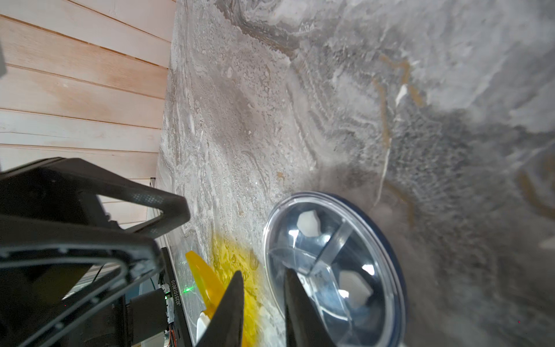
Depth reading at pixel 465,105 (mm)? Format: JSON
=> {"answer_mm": 68}
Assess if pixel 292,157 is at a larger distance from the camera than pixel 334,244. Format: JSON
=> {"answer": true}
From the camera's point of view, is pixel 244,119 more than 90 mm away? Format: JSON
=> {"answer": true}
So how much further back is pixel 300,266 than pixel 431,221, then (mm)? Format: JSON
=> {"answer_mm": 46}
